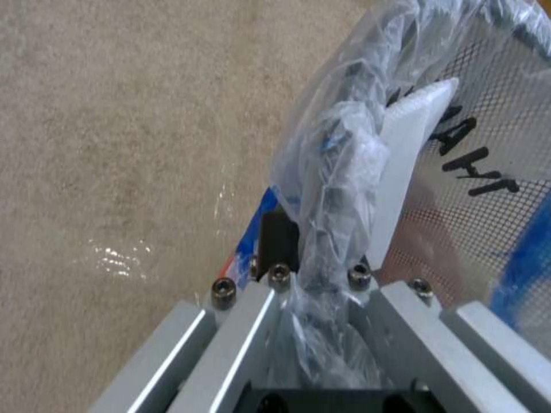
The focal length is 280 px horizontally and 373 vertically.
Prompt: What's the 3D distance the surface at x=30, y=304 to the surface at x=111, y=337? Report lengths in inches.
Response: 3.7

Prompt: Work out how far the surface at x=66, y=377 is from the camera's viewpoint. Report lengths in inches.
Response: 12.4

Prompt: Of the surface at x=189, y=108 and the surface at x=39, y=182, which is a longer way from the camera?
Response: surface at x=189, y=108

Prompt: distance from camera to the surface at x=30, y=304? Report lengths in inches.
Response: 12.9

